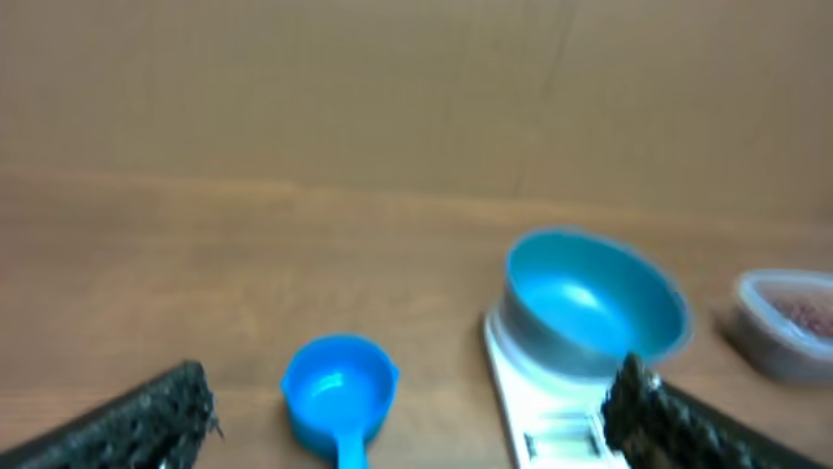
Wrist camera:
<question>What forward advance puts the fingertips level with the white scale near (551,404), in cm?</question>
<answer>20.2 centimeters.</answer>
<question>how far are the fingertips from the bowl near (594,306), in cm?</question>
<answer>41.5 centimeters.</answer>
<question>How far left or right should I steer the arm to line up with the white scale, in cm?</question>
<answer>Right: 11.9 centimeters.</answer>
